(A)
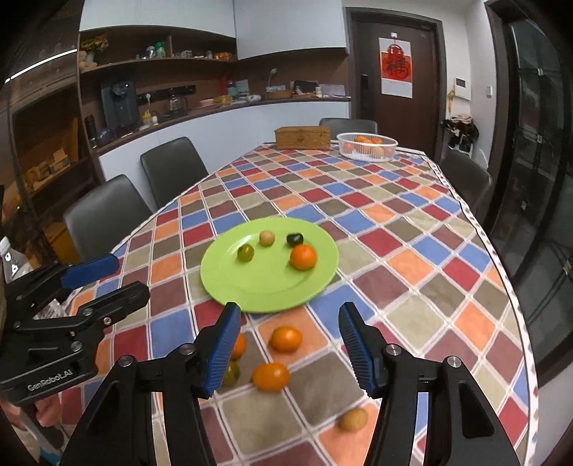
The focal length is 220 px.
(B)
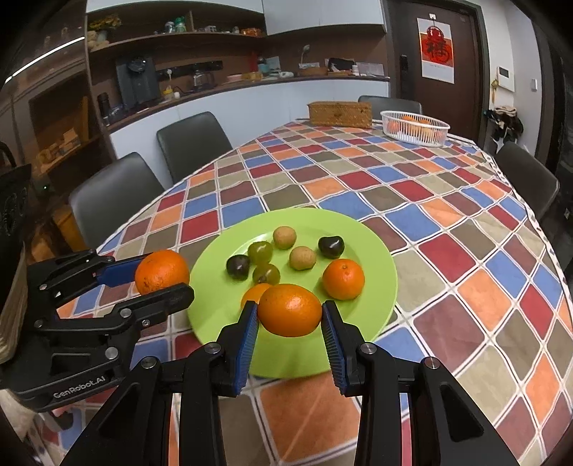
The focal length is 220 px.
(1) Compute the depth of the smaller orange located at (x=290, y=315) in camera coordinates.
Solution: Around 11.1 cm.
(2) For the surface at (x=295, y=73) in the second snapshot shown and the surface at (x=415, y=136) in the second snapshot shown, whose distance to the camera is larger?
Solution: I think the surface at (x=295, y=73) in the second snapshot shown.
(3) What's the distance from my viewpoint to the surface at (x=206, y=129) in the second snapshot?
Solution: Roughly 97.4 cm from the viewpoint.
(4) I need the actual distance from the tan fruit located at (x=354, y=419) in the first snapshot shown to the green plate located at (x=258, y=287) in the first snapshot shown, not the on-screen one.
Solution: It's about 22.0 cm.
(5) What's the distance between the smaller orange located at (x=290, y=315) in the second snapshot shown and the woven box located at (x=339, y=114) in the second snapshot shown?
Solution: Best guess: 85.7 cm.
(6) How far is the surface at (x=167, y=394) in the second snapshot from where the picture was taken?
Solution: About 6.2 cm from the camera.
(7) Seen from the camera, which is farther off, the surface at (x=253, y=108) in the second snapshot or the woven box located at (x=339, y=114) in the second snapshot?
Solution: Looks like the surface at (x=253, y=108) in the second snapshot.
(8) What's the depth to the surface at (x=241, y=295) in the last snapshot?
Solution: It's 22.5 cm away.
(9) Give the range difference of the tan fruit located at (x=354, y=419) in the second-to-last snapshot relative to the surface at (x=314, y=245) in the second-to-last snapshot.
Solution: Estimated -21.6 cm.
